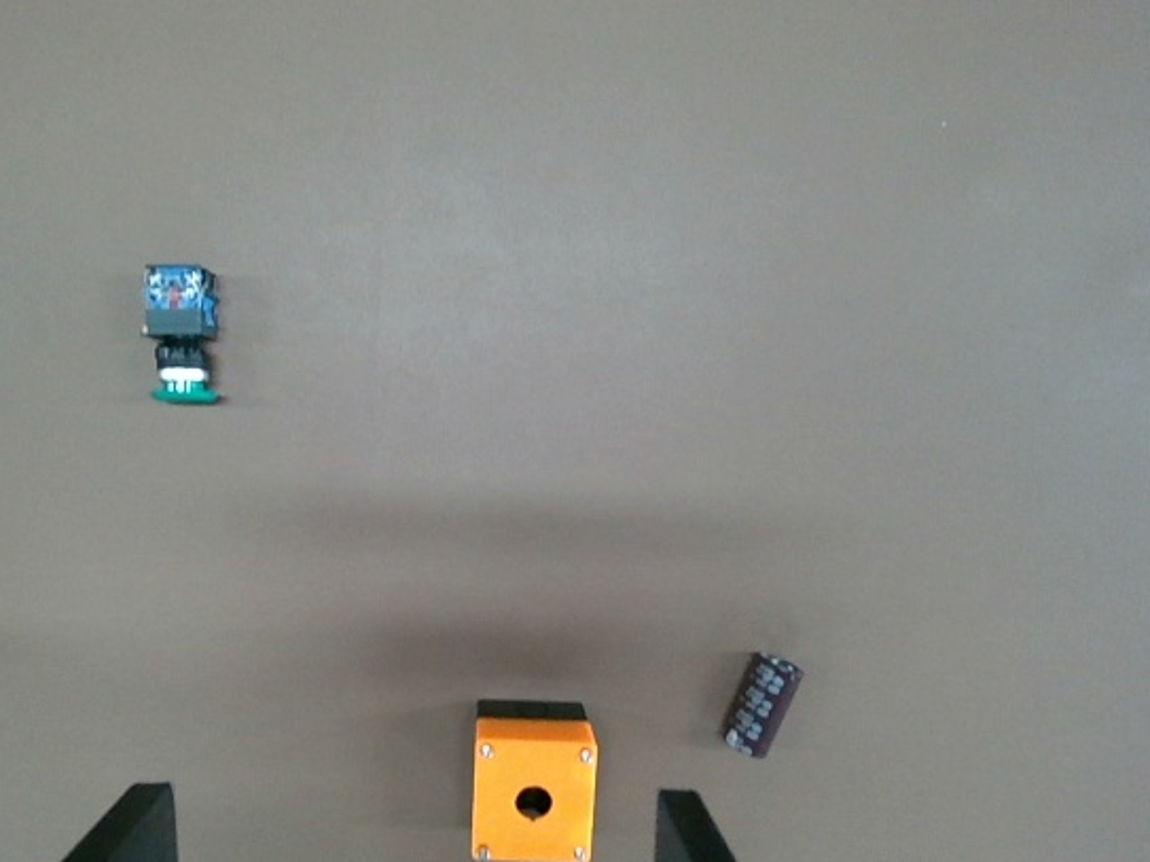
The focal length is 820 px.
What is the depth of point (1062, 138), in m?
0.482
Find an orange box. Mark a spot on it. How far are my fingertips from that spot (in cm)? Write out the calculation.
Where the fingertips would meet: at (423, 810), depth ≈ 16.4 cm
Orange box: at (536, 782), depth ≈ 48.9 cm
Forward = object depth − fingertip depth = 48.9 − 16.4 = 32.5 cm
Right of the fingertips ≈ 4.6 cm
Down from the fingertips ≈ 10.2 cm
Distance = √(forward² + right² + down²) = √(32.5² + 4.6² + 10.2²) = 34.4 cm
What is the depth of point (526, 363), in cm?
50.7
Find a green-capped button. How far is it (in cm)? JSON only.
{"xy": [178, 329], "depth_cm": 47.7}
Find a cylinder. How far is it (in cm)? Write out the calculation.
Pixel: (761, 704)
Edge pixels: (738, 751), (780, 658)
Size in pixels = √((780 − 738)² + (751 − 658)²) = 102 px
Real size ≈ 6.7 cm
Distance from the camera = focal length × real size / size in pixels = 820 × 6.7 / 102 = 53.9 cm
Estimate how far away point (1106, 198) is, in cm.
48.8
